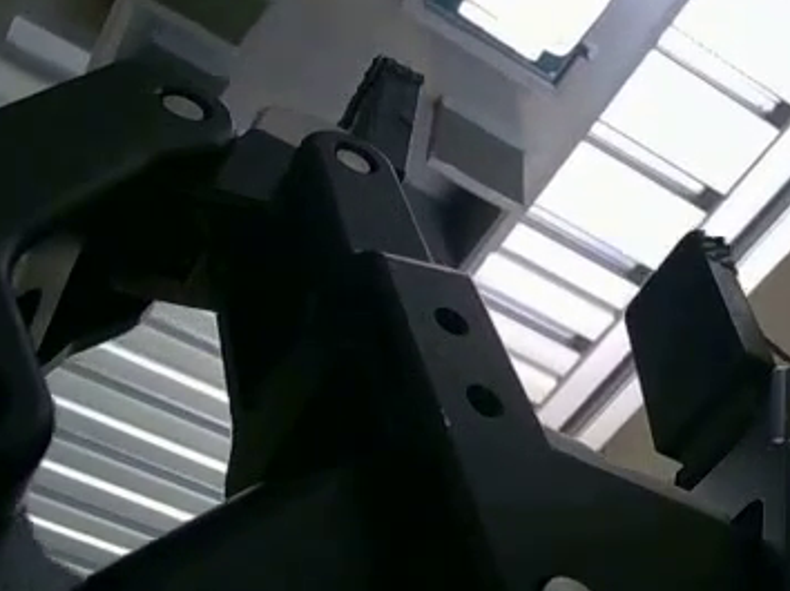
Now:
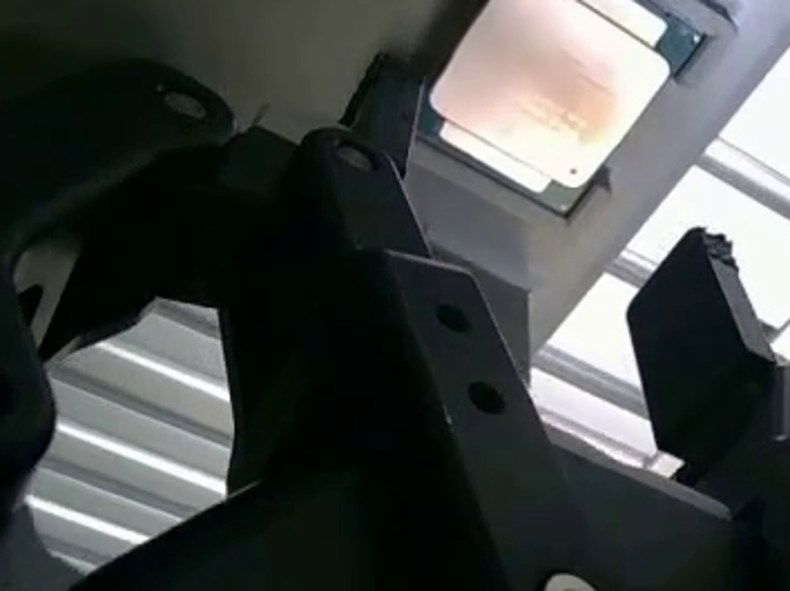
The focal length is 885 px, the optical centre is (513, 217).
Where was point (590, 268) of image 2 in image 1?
[571, 134]
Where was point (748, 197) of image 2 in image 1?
[699, 79]
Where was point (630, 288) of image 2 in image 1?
[604, 156]
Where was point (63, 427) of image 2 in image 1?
hidden
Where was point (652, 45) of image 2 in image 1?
out of view
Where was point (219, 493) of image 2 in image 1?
hidden
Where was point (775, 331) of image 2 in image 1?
[721, 197]
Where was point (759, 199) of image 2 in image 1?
[707, 81]
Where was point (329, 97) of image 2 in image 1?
out of view
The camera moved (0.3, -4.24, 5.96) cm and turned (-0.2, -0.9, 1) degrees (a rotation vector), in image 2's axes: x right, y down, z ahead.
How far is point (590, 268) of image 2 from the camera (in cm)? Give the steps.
Same point in image 1: (571, 134)
Lens distortion: small
With the camera's turn undone = (571, 134) rotated by (0.2, 0.9, -1) degrees = (584, 130)
Shift in y = 130 - 268 = -138 px
Pixels from centre = 130 - 217 = -87 px
Depth = (focal length × move down - pixels from centre × move ahead) / shift = (885 × (-4.24) - (-87) × 5.96) / (-138) = (-3752.4 - (-518.52)) / (-138) = -3233.88 / (-138) = 23.4 cm
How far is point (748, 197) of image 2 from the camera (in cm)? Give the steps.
Same point in image 1: (699, 79)
Lens distortion: small
With the camera's turn undone = (699, 79) rotated by (0.2, 0.9, -1) degrees = (711, 72)
Shift in y = 72 - 197 = -125 px
Pixels from centre = 72 - 217 = -145 px
Depth = (focal length × move down - pixels from centre × move ahead) / shift = (885 × (-4.24) - (-145) × 5.96) / (-125) = (-3752.4 - (-864.2)) / (-125) = -2888.2 / (-125) = 23.1 cm
